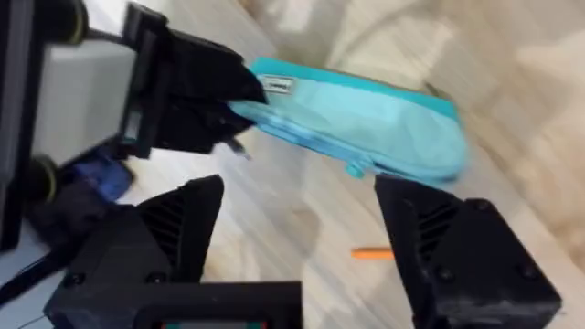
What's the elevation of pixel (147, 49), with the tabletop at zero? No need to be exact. 7 inches
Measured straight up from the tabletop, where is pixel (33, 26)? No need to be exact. 11 inches
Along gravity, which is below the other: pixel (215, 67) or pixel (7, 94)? pixel (215, 67)
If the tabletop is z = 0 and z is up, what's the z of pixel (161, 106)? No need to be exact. 6 inches
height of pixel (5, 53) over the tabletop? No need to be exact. 11 inches
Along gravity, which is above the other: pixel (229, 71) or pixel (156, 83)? pixel (156, 83)
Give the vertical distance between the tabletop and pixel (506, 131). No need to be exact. 0 inches
